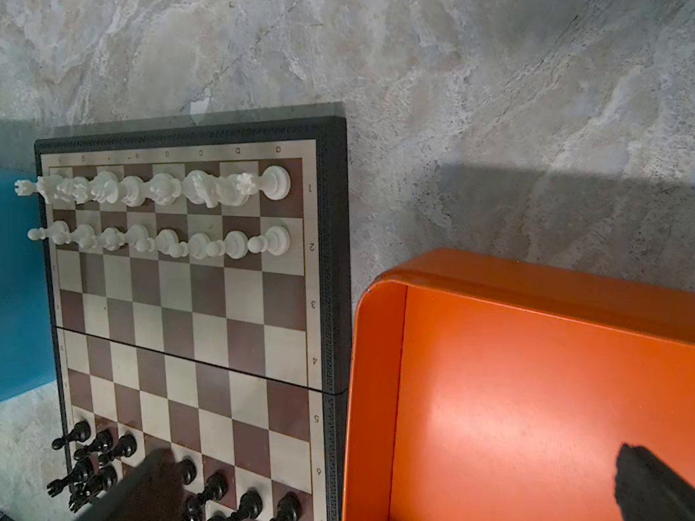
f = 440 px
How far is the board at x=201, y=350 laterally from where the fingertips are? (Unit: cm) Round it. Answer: Left: 13 centimeters.
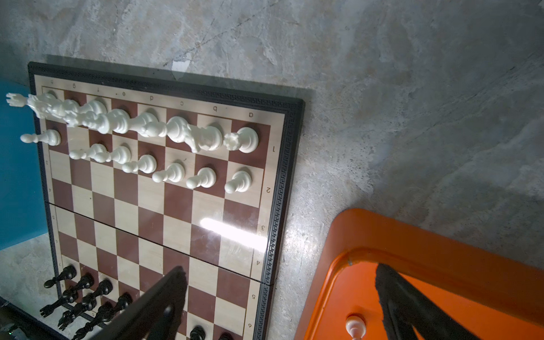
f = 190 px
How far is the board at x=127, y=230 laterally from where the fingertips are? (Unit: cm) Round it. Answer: Left: 16 centimeters.
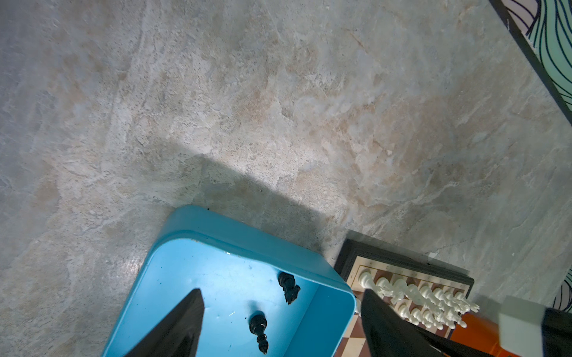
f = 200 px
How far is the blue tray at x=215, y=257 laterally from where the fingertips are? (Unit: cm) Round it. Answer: Left: 6 centimeters.
